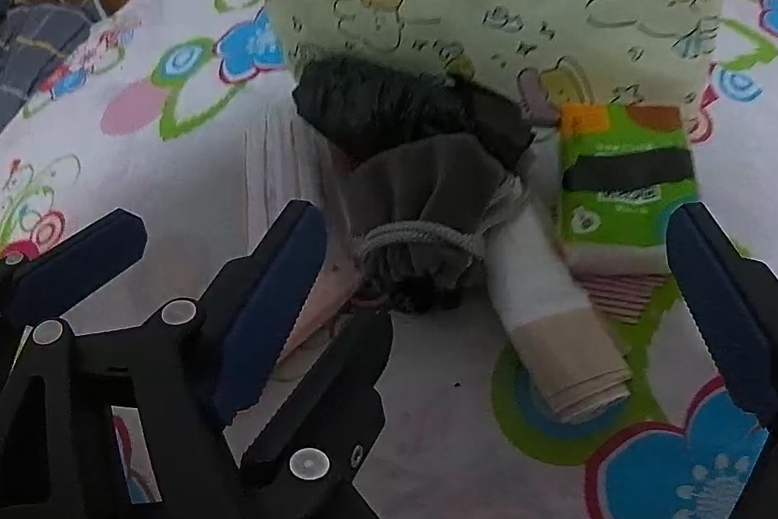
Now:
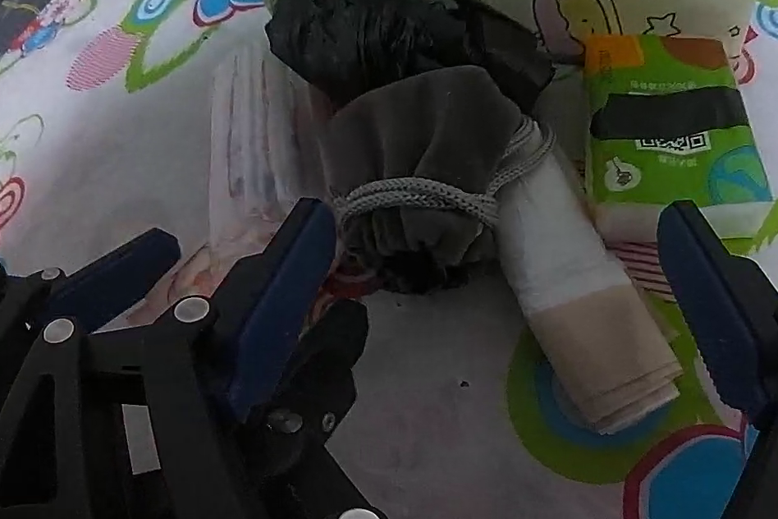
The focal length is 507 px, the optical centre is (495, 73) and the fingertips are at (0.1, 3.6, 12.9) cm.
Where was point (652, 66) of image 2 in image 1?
[617, 130]
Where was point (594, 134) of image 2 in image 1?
[565, 187]
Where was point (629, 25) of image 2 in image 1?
[599, 96]
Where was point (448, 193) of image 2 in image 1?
[446, 233]
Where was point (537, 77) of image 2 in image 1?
[519, 140]
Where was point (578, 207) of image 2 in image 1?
[551, 245]
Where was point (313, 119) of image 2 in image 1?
[333, 172]
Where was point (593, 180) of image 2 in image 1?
[562, 224]
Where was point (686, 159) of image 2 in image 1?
[639, 208]
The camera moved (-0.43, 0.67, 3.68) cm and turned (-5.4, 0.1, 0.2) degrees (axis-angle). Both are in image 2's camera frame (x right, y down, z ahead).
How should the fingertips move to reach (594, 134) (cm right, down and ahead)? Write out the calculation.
Match in image 1: (565, 187)
Lens distortion: small
With the camera's turn undone = (565, 187) rotated by (5.4, -0.1, -0.2) degrees = (563, 137)
Disparity in x = 563 - 594 = -31 px
Pixels from centre = 563 - 495 = 68 px
Depth = (focal length * move right - pixels from centre * move ahead) / disparity = (507 * (-0.43) - 68 * 3.68) / (-31) = (-218.01 - 250.24) / (-31) = -468.25 / (-31) = 15.1 cm
Right of the camera = (x - centre x) * depth / focal length = (594 - 495) * 15.1 / 507 = 2.9 cm
Down from the camera = (y - centre y) * depth / focal length = (134 - 73) * 15.1 / 507 = 1.8 cm
Offset = (right, down, depth) - fingertips = (2.9, 1.8, 15.1) - (0.1, 3.6, 12.9) = (2.8, -1.8, 2.2) cm
If I closed now, would that point be between the fingertips? no
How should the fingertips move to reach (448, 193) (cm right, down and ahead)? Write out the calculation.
Match in image 1: (446, 233)
Lens distortion: too large to triangulate
Depth by eye ~ 11.5 cm
Right of the camera = (x - centre x) * depth / focal length = (448 - 495) * 11.5 / 507 = -1.1 cm
Down from the camera = (y - centre y) * depth / focal length = (193 - 73) * 11.5 / 507 = 2.7 cm
Offset = (right, down, depth) - fingertips = (-1.1, 2.7, 11.5) - (0.1, 3.6, 12.9) = (-1.2, -0.9, -1.4) cm
If I closed now, would that point be between the fingertips? maybe
